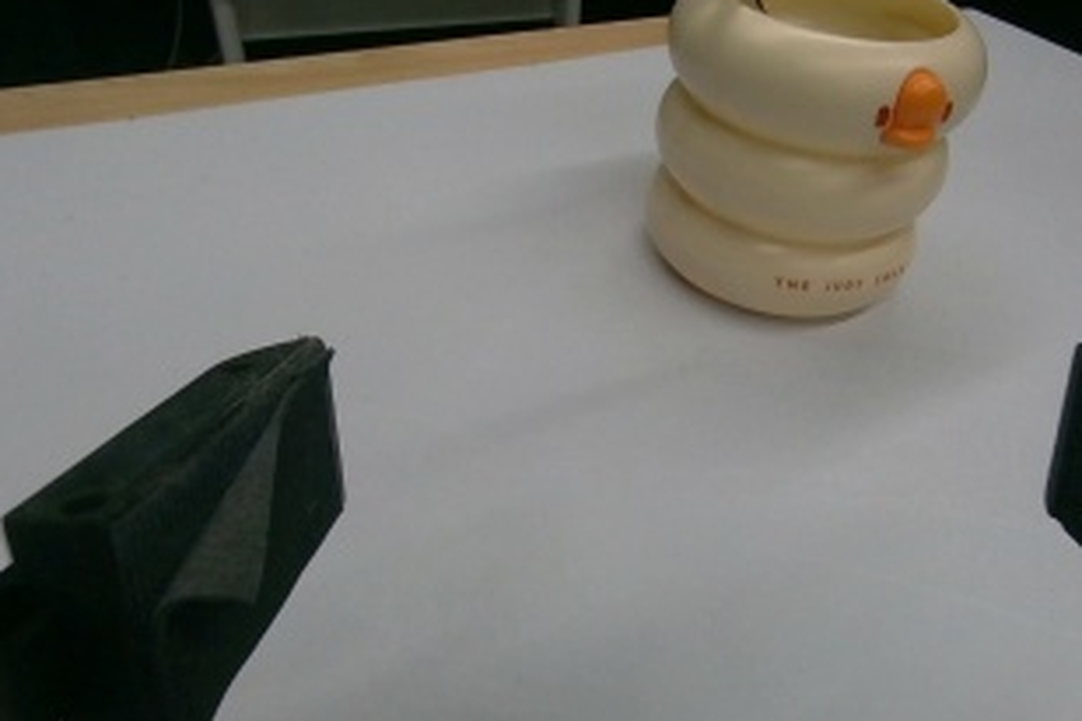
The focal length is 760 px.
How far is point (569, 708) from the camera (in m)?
0.164
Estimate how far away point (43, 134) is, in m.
0.317
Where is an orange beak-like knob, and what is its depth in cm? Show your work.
Position in the image: (915, 110)
Edge pixels: (903, 145), (937, 76)
Apparent size = √((937 − 903)² + (145 − 76)²) = 77 px
Actual size ≈ 2.0 cm
Distance from the camera = focal length × actual size ÷ apparent size = 760 × 2.0 ÷ 77 = 19.7 cm
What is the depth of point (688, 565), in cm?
19.4
